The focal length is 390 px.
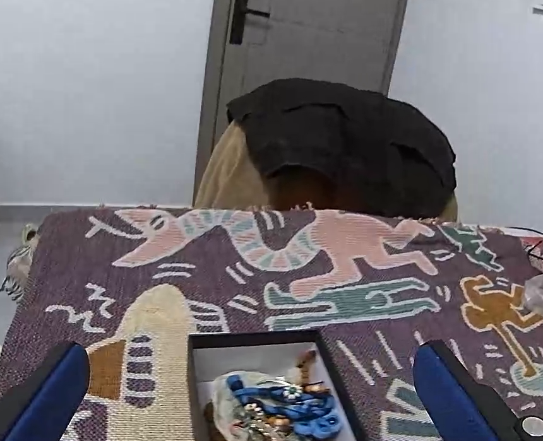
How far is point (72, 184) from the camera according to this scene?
1657 millimetres

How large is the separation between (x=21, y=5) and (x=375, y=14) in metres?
1.568

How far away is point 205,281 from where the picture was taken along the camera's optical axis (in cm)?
42.0

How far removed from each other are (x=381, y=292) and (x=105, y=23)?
1497mm

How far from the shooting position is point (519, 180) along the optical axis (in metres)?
1.066

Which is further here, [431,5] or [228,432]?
[431,5]

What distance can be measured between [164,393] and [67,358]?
0.716 feet

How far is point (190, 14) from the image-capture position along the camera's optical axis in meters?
1.419

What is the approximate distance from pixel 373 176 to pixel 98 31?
4.238ft

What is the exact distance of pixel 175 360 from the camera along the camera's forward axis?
315 mm

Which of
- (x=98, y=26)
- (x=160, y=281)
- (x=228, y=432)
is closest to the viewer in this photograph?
(x=228, y=432)

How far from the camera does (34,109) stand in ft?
4.668

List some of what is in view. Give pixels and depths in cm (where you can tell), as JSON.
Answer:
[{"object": "blue bead bracelet", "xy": [287, 406]}, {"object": "patterned purple cloth", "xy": [372, 245], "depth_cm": 54.0}, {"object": "black jacket", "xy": [341, 144], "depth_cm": 72.6}]

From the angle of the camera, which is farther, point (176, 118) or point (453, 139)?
point (176, 118)

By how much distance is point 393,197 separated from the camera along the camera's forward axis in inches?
28.48

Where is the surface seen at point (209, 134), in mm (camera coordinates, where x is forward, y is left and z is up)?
(1703, 273, 386)

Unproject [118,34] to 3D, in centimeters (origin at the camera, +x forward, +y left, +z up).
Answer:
(138.0, 61.8, 77.2)

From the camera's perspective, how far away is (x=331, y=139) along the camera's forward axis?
2.327ft
